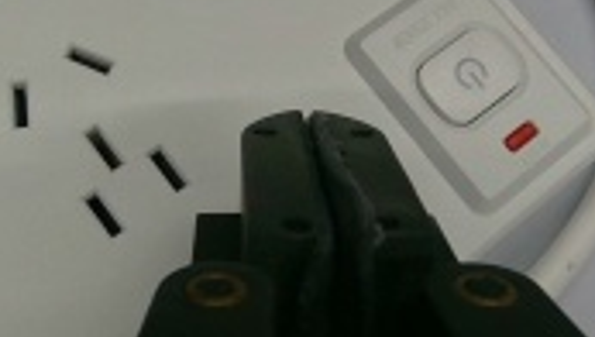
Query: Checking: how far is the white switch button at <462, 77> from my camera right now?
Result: 5.1in
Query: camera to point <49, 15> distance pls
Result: 4.9in
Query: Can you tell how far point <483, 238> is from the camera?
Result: 5.0in
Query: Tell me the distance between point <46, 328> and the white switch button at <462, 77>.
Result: 3.1in
